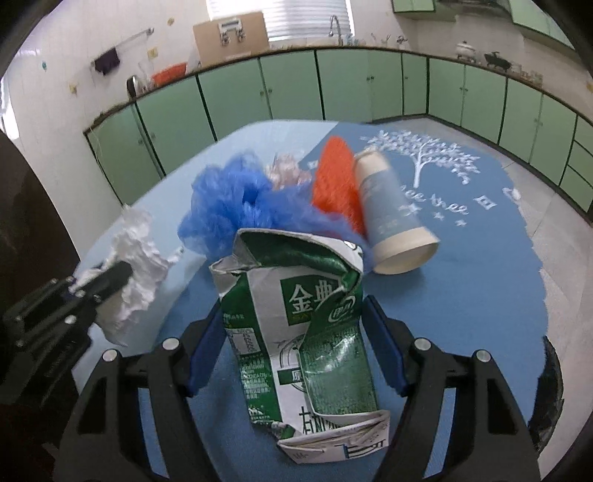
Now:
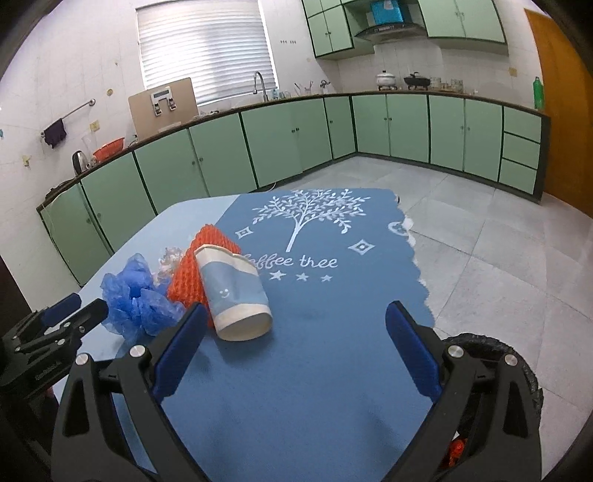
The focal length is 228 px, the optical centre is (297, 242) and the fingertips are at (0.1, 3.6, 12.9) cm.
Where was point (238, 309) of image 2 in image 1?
[420, 233]
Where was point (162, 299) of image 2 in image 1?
[299, 206]
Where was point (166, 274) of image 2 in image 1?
[276, 184]
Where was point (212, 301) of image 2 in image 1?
[386, 218]
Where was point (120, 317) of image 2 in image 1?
[220, 228]
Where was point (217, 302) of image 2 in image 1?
[393, 220]
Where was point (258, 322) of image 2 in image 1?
[417, 254]
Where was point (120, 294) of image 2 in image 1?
[229, 195]
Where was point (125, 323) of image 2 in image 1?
[226, 238]
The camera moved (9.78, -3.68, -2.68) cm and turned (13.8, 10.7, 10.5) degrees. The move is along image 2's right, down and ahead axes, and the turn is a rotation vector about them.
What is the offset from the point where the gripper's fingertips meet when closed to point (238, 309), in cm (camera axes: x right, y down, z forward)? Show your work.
Match in image 1: (420, 233)
Lens distortion: too large to triangulate
Estimated depth ≈ 16.6 cm
Right of the camera ≈ -4.5 cm
Down from the camera ≈ 5.1 cm
From the fingertips = (right, down, depth) − fingertips = (-4.5, 5.1, 16.6) − (0.1, 3.6, 12.9) = (-4.6, 1.5, 3.7) cm
Is that point where the fingertips would close? no
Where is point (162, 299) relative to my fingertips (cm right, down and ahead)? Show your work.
Match in image 1: (299, 206)
Lens distortion: too large to triangulate
Estimated depth ≈ 17.7 cm
Right of the camera ≈ -12.3 cm
Down from the camera ≈ 5.1 cm
From the fingertips = (right, down, depth) − fingertips = (-12.3, 5.1, 17.7) − (0.1, 3.6, 12.9) = (-12.4, 1.5, 4.8) cm
Is that point where the fingertips would close? no
